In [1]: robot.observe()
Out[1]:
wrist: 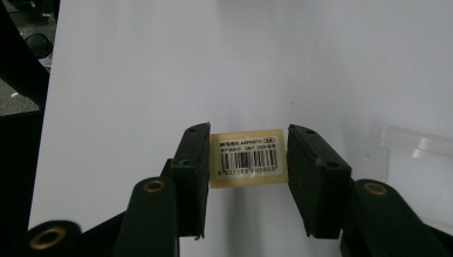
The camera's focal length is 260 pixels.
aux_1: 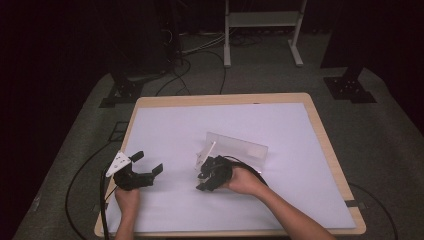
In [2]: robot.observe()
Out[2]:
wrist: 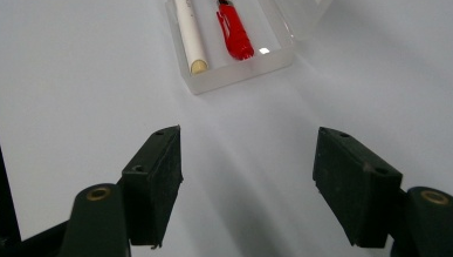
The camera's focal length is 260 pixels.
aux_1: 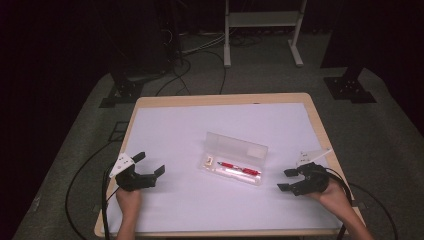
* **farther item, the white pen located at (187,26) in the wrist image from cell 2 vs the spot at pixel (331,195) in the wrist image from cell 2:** white pen located at (187,26) in the wrist image from cell 2
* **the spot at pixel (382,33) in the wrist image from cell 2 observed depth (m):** 0.167
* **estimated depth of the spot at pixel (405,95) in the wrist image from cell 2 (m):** 0.147
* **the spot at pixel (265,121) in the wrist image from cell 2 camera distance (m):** 0.154
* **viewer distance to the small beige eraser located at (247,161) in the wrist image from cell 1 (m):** 0.093
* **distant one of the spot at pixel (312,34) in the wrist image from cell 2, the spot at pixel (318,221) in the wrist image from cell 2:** spot at pixel (312,34) in the wrist image from cell 2
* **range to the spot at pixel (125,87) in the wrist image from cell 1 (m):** 0.167
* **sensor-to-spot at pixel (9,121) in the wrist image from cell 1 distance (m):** 0.334
